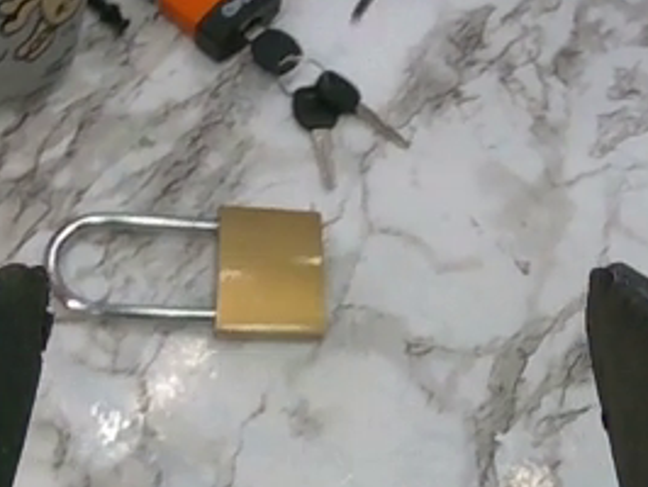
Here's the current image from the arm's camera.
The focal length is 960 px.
Measured from the camera, point (91, 271) is 40.0 cm away.
A straight line from point (408, 266) to point (532, 427) would be 8.8 cm long.
From where the picture was taken, point (403, 405) is about 40.7 cm away.
